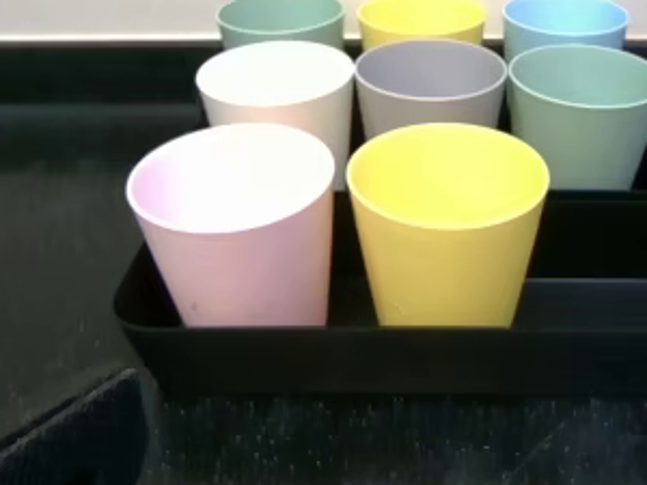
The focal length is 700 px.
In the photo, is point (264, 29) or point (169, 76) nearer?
point (264, 29)

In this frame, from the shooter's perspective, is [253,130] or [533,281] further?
[533,281]

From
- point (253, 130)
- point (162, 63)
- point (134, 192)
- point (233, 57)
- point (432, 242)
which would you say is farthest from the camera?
point (162, 63)

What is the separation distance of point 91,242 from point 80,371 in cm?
9.5

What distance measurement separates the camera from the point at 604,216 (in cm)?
29.8

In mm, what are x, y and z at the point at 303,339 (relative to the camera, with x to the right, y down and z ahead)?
(-6, 35, 260)

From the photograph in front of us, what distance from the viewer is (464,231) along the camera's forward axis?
8.87 inches

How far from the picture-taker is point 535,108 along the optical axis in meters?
0.301

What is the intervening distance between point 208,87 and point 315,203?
11.5 cm

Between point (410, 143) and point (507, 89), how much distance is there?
3.08 inches

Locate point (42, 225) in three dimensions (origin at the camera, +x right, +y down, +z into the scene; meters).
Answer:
(-0.149, -0.010, 0.406)

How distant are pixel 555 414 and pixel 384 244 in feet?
0.321

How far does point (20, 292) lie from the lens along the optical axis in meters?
0.362

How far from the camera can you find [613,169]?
0.309 m

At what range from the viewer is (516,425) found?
10.41 inches

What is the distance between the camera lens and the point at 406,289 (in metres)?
0.253

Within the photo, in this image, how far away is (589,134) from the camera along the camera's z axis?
0.964ft
